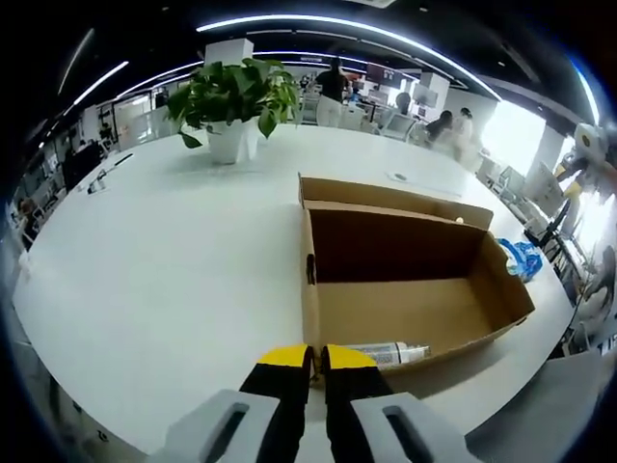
From where the picture was taken, pixel (361, 158) is about 61 centimeters away.
Measured in 3D, the distance from pixel (361, 158) to pixel (273, 114) is 34 centimeters.
The range from the camera to pixel (176, 146) is 61 centimeters.
The range from the camera to pixel (431, 114) is 264 centimeters.
The camera's distance to pixel (240, 144) comes out to 44 centimeters.
Measured point to point, pixel (240, 144) and pixel (425, 343) are 56 centimeters apart.
Of pixel (273, 114) and pixel (425, 343), the one with the larger depth is pixel (273, 114).
As the crow flies, pixel (431, 114) to pixel (339, 238) is 402 centimeters.
